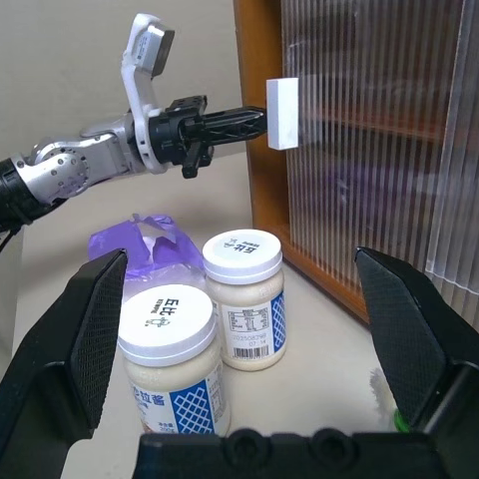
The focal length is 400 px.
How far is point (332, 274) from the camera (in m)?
0.347
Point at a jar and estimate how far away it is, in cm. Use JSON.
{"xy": [169, 341], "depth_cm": 20.2}
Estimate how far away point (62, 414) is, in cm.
7.1
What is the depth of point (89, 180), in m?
0.383
